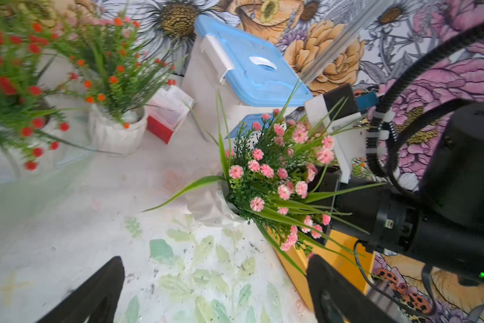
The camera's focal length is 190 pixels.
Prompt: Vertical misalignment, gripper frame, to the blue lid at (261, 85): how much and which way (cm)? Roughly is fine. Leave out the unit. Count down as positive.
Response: -4

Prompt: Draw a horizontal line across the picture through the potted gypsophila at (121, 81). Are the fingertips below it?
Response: Yes.

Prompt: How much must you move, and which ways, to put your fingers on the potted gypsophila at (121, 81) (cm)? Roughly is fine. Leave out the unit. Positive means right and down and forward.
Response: -14, -6, 22

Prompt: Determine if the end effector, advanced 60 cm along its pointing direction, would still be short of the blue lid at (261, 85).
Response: No.

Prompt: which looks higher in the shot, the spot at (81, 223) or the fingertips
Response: The spot at (81, 223).

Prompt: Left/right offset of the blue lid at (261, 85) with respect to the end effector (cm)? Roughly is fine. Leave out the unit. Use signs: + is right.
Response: 9

